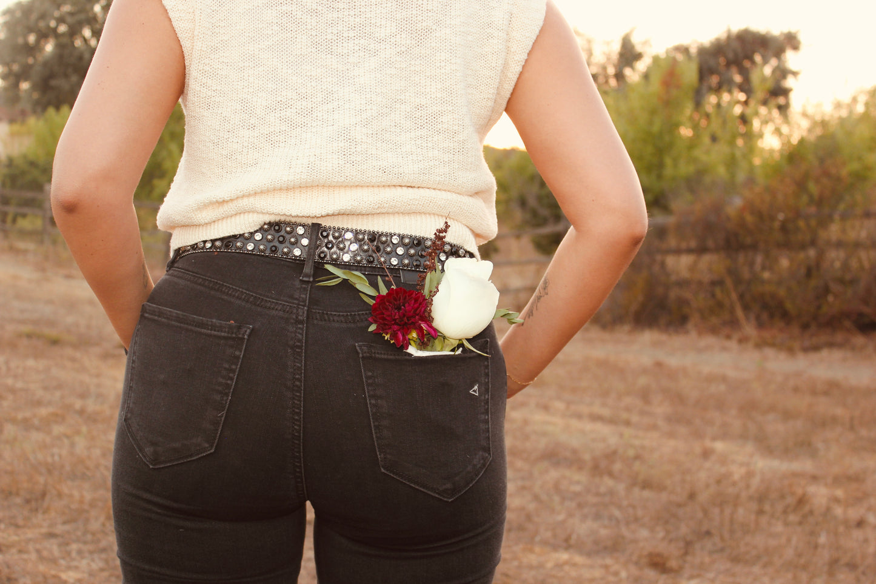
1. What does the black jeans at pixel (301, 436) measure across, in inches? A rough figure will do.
14
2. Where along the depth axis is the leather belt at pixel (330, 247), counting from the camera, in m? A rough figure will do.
1.05
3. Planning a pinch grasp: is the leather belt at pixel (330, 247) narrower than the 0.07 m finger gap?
Yes.
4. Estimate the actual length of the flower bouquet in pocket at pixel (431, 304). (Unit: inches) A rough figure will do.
7
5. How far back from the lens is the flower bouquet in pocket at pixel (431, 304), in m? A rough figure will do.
1.05
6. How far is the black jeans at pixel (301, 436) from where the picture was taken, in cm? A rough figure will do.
102
